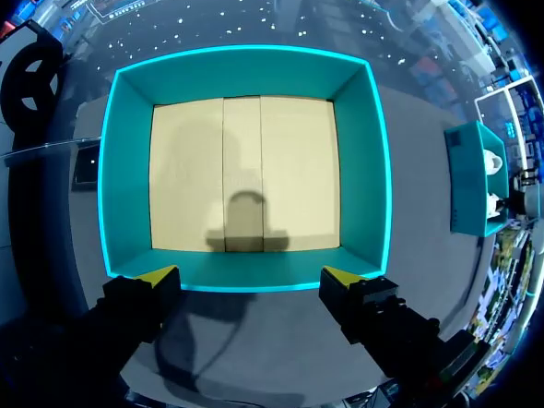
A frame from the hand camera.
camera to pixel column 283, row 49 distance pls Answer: 19 centimetres.
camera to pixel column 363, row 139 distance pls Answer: 26 centimetres.
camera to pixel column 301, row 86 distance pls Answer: 29 centimetres.
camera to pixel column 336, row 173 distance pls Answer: 34 centimetres.
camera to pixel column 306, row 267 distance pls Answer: 26 centimetres.
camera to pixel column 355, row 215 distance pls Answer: 30 centimetres.
